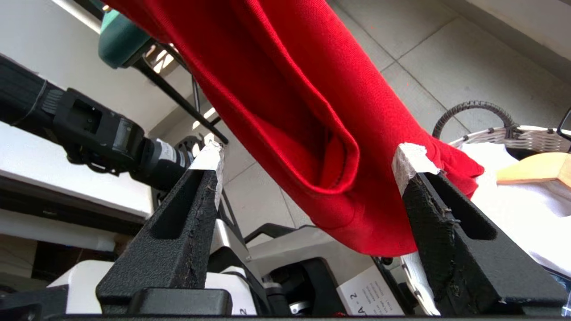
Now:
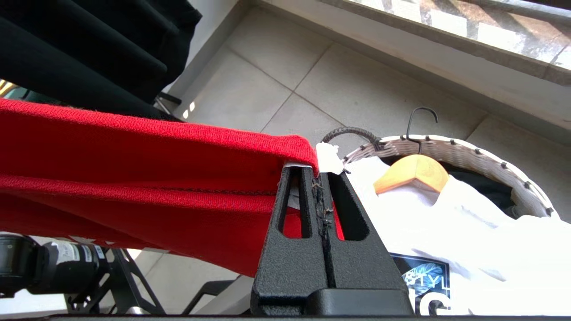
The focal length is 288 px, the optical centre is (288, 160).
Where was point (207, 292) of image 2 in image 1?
[266, 232]
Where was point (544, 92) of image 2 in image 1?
out of view
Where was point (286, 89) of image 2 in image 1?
[389, 57]
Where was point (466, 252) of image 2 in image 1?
out of view
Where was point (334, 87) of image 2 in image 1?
[446, 65]
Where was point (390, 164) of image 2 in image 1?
[518, 157]
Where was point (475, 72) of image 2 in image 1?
out of view
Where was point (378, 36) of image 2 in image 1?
[528, 14]
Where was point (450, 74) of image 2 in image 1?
out of view
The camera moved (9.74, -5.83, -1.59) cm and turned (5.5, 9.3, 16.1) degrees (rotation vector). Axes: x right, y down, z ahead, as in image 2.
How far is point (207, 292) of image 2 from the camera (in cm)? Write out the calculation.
Same point in image 1: (266, 232)
Lens distortion: small
Corrected for the turn = (266, 232) rotated by (-5.5, -9.3, -16.1) degrees = (243, 274)
Disparity in x = 243 − 207 = 36 px
Pixels from centre = 243 − 288 = -45 px
Depth = (focal length × move right − pixels from centre × move ahead) / disparity = (288 × 9.74 − (-45) × (-1.59)) / 36 = (2805.12 − 71.55) / 36 = 2733.57 / 36 = 75.9 cm
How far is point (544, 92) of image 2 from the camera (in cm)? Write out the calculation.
Same point in image 1: out of view, so can't triangulate
Depth ≈ 56.2 cm
